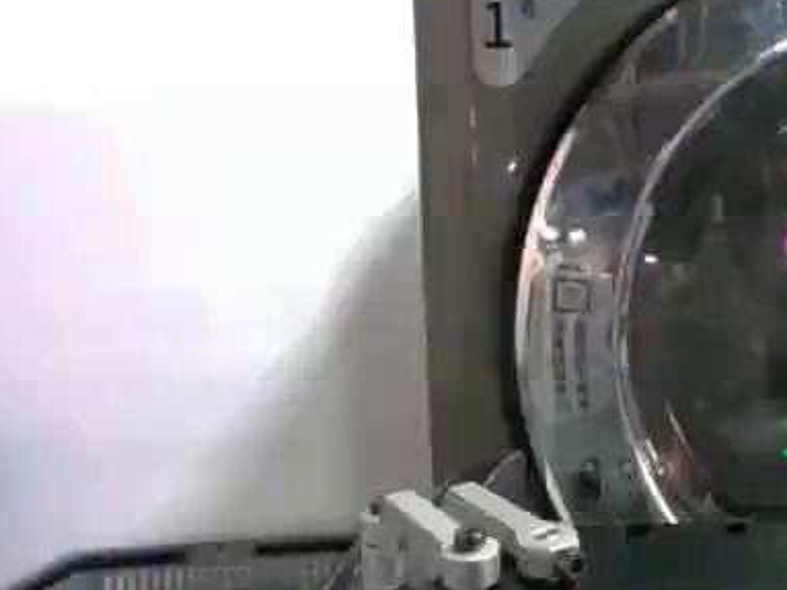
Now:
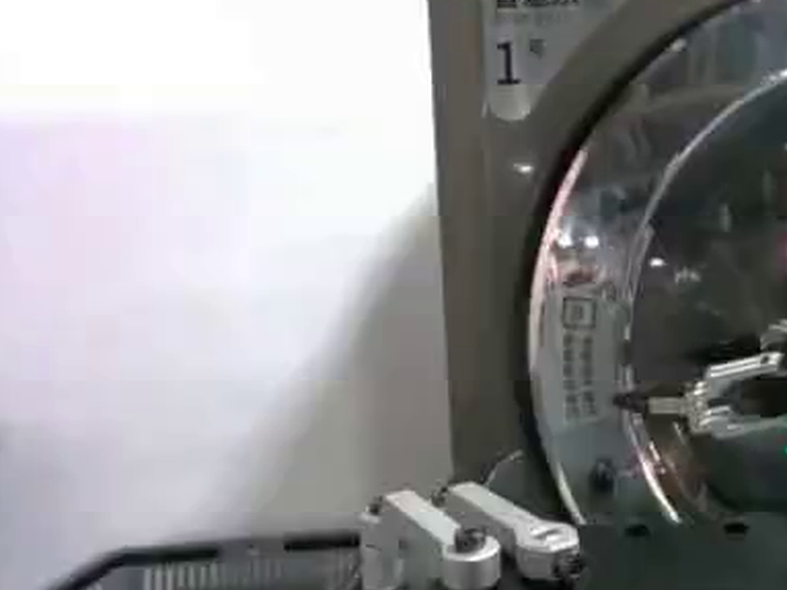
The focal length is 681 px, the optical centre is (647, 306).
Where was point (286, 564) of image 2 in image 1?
[255, 570]
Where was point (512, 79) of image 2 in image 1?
[502, 41]
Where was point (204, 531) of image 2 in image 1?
[171, 533]
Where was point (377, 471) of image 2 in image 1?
[356, 475]
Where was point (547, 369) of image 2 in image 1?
[534, 358]
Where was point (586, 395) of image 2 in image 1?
[578, 387]
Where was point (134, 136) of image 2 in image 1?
[106, 120]
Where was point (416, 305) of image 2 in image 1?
[399, 300]
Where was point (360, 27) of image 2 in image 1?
[346, 12]
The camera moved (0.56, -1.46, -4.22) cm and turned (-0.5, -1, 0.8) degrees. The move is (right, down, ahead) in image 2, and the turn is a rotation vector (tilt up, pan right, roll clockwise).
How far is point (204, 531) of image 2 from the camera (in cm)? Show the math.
In image 1: (171, 533)
Lens distortion: small
Without the rotation = (171, 533) rotated by (0.5, 1, -0.8) degrees = (193, 530)
Parallax in x = 193 - 204 = -11 px
Pixels from centre = 193 - 647 = -454 px
Depth = (focal length * move right - pixels from centre * move ahead) / parallax = (681 * 0.56 - (-454) * (-4.22)) / (-11) = (381.36 - 1915.88) / (-11) = -1534.52 / (-11) = 139.5 cm
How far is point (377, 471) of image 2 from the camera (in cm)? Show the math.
In image 1: (356, 475)
Lens distortion: small
Without the rotation = (356, 475) rotated by (0.5, 1, -0.8) degrees = (373, 471)
Parallax in x = 373 - 377 = -4 px, too small to triangulate
Estimated depth ≈ 140.9 cm
